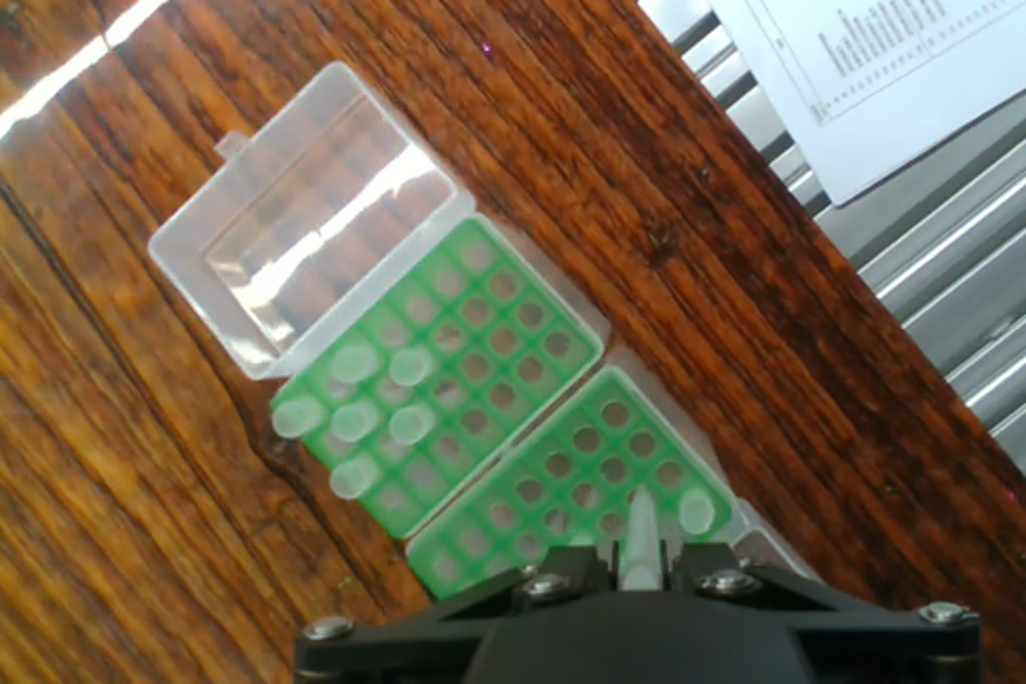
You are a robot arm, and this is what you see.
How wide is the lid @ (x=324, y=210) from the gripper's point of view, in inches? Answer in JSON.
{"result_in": 3.7}
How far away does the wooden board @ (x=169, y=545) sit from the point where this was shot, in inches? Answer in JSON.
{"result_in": 21.9}
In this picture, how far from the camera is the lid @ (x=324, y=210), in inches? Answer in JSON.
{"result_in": 21.3}
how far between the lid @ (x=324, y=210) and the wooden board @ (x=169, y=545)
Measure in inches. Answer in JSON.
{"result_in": 8.5}
